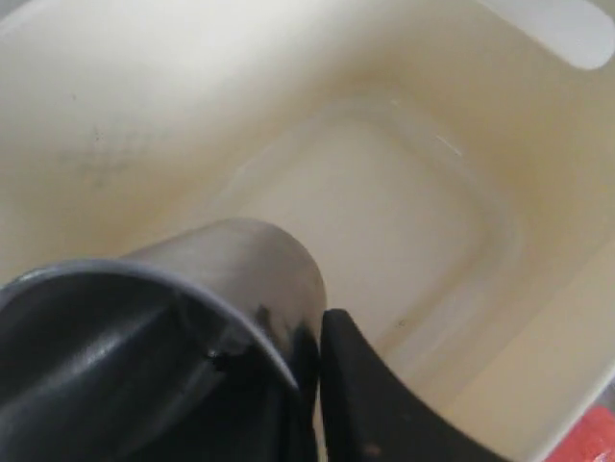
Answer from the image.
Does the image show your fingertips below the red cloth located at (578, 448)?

No.

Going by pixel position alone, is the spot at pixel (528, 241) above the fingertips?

Yes.

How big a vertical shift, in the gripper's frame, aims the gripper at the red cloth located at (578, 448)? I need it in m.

Jog 0.064 m down.

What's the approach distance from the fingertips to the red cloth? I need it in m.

0.027 m from the fingertips.

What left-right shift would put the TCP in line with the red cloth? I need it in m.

Close to 0.095 m right.

